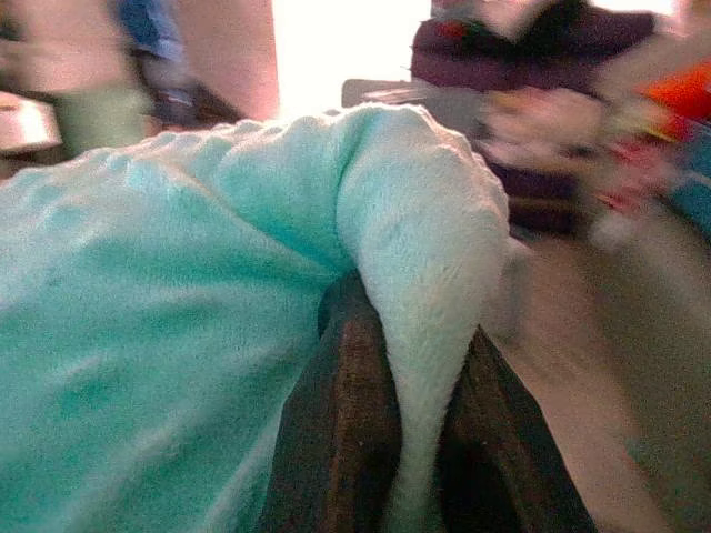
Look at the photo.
**Where along the depth axis is pixel column 657, row 468, counting from the camera? Tell me briefly.**
That's 0.842 m.

**Does pixel column 121, row 358 fall at a range of less than 0.072 m from the camera? Yes or no?**
No

**Tell me the distance from the camera to pixel column 234, row 287. Tell me briefly.**
Maybe 0.104 m.

**How far away from the viewer does pixel column 426, row 439 sit? Tell me briefly.**
About 0.061 m.

**Tell me which of pixel column 178, row 241 and pixel column 437, row 384 sits nearer to the lens. Tell me briefly.**
Pixel column 437, row 384 is closer to the camera.

**How much distance separates the camera from pixel column 148, row 372? Tell me briefly.**
Looks like 0.090 m.

**How distant is pixel column 657, row 468 from pixel column 121, row 358? Tell me briefly.**
Straight line: 1.035 m.

